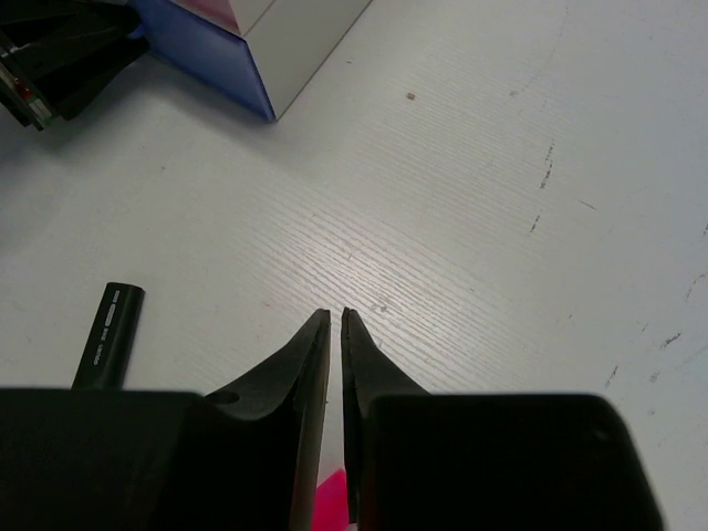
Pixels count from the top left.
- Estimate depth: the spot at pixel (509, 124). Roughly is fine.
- Roughly 305 mm
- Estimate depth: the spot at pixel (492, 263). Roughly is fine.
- Roughly 280 mm
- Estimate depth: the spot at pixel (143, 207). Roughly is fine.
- Roughly 304 mm
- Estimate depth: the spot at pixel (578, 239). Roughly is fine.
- Roughly 281 mm
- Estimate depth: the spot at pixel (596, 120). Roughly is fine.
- Roughly 302 mm
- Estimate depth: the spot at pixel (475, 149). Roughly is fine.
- Roughly 301 mm
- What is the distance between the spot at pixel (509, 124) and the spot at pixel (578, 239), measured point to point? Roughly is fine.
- Roughly 94 mm
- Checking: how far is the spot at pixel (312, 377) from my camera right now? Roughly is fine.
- Roughly 87 mm
